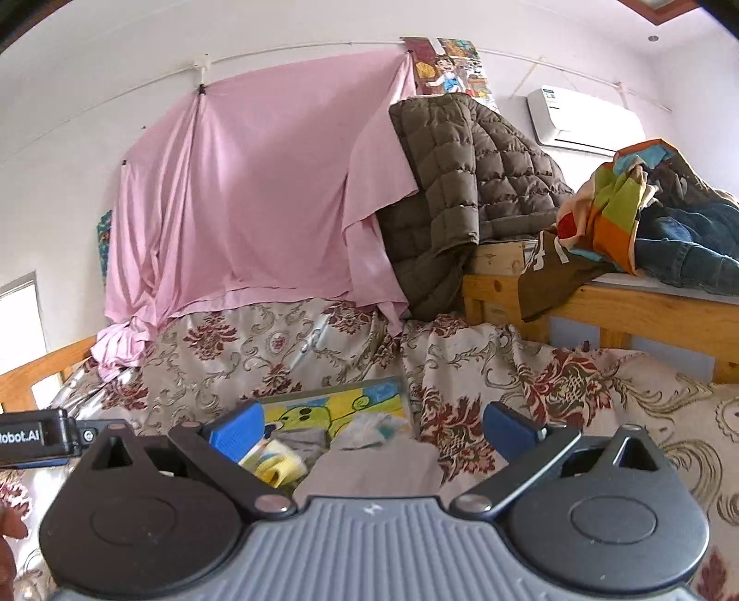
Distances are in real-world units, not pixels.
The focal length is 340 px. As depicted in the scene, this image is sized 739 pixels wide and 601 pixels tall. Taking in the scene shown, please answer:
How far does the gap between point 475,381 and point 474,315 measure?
323 mm

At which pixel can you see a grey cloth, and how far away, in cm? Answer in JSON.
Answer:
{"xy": [370, 463], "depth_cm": 33.3}

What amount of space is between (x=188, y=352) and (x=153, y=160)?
0.869 metres

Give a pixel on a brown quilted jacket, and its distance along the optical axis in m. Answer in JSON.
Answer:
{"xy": [462, 185], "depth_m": 0.695}

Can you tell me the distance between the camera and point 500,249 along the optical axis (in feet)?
2.208

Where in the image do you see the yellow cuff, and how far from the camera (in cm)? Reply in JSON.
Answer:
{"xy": [277, 467], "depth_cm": 28.0}

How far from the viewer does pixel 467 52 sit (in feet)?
3.864

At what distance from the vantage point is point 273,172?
1.091 metres

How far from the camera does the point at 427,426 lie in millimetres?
405

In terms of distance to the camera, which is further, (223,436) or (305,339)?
(305,339)

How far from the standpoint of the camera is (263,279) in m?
1.050

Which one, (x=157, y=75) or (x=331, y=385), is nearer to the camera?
(x=331, y=385)

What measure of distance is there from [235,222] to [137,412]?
714 mm

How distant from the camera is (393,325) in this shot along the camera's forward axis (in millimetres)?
825

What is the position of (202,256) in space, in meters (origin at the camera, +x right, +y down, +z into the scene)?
(-0.589, -0.218, 1.052)

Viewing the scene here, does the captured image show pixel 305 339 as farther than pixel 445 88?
No

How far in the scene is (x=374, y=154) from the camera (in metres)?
0.882

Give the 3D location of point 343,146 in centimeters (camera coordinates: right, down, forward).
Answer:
(-11.0, -62.3, 111.1)

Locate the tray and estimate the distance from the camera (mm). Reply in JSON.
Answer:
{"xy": [324, 407], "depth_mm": 594}

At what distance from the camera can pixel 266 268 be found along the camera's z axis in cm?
108.0

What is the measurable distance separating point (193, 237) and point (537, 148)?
1.149 metres

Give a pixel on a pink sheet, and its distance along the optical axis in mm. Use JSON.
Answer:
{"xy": [259, 194], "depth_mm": 1083}
